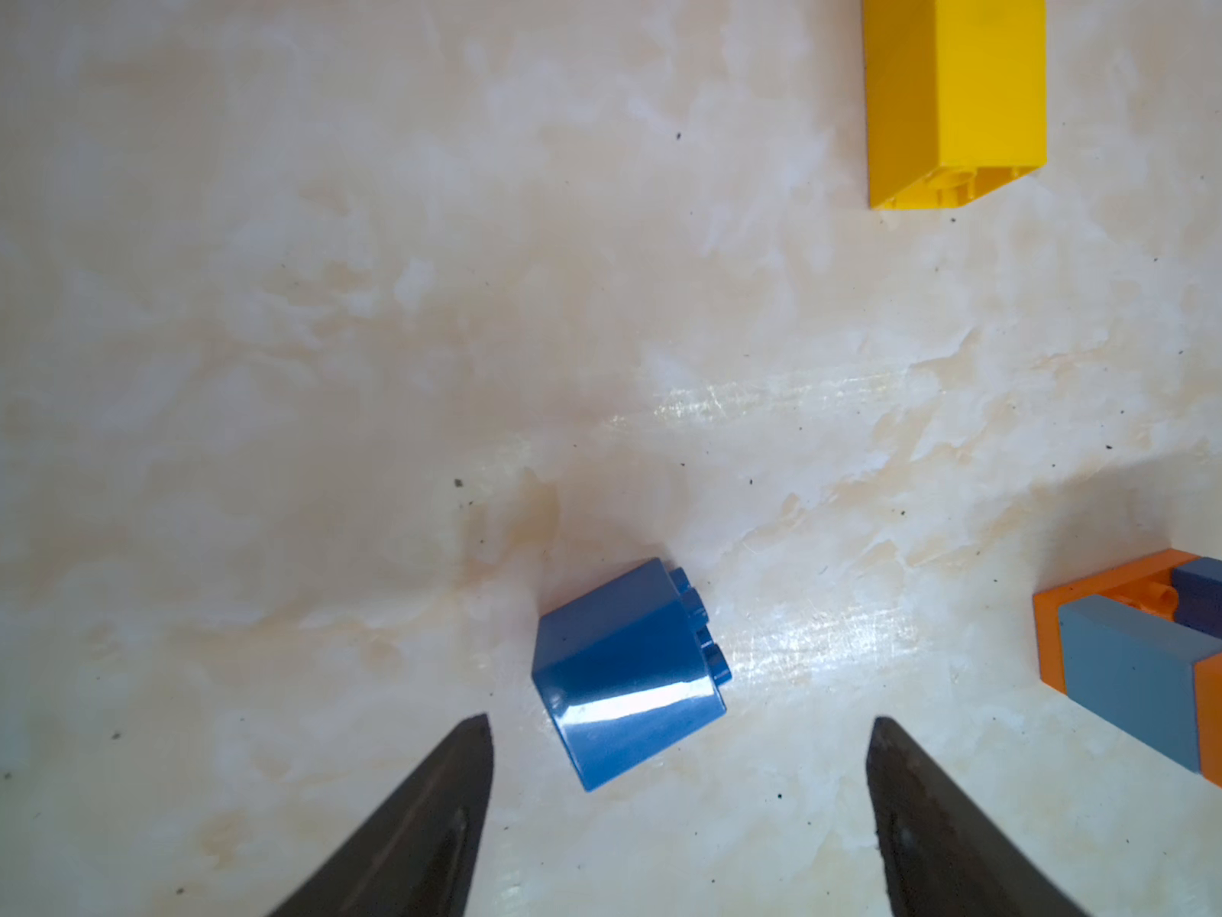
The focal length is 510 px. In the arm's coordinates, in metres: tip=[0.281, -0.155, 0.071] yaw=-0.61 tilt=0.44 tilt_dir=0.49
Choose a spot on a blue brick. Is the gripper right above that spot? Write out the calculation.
Blue brick: at (626, 675)
Where the gripper would land: (656, 668)
Offset right in the picture ≈ -0.007 m
Offset up in the picture ≈ -0.001 m
Picture right, in the arm's axes = (cos(yaw), sin(yaw)) = (cos(-0.61), sin(-0.61)) = (0.820, -0.573)
Picture up, in the arm's axes = (-sin(yaw), cos(yaw)) = (0.573, 0.820)
Move = offset right × picture right + offset up × picture up = -0.007 × (0.820, -0.573) + (-0.001) × (0.573, 0.820) = (-0.006, 0.003) m
New position = tip + move = (0.281, -0.155) + (-0.006, 0.003) = (0.275, -0.152) m
Distance to move = √((-0.006)² + 0.003²) = 0.007 m
Lined up (within 0.02 m)? 0.007 < 0.02, so yes
